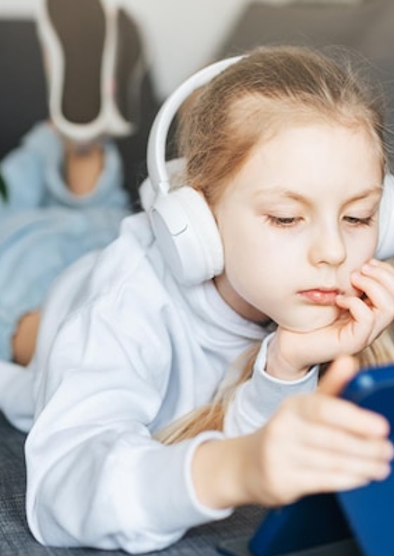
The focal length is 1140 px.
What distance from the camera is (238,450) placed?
0.79 meters

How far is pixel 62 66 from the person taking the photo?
1.66m

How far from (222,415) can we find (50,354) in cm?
17

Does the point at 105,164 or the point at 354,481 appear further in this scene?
the point at 105,164

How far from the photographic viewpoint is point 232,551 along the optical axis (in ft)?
2.93

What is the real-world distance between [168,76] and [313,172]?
5.04 feet

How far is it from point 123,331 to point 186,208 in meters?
0.13

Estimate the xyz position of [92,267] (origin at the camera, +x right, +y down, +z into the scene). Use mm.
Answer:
(-107, -11, 1172)

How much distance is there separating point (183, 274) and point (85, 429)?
0.15 m

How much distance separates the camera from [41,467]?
93 centimetres

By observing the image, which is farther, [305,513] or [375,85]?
[375,85]

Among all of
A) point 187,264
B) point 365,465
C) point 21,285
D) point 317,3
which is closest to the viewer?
point 365,465

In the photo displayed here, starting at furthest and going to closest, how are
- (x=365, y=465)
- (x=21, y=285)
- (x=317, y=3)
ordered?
(x=317, y=3) > (x=21, y=285) > (x=365, y=465)

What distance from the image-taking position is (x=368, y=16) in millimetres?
1823

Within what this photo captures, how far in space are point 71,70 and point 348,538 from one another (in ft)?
3.18

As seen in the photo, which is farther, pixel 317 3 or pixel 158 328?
pixel 317 3

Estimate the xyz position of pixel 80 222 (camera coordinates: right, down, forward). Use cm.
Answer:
(-17, -8, 166)

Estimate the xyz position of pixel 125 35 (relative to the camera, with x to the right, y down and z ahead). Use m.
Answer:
(-0.12, -0.40, 1.85)

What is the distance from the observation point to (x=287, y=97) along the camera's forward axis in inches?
38.1

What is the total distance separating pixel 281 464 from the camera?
749 millimetres

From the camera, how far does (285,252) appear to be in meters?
0.92

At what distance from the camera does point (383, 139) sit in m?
1.02
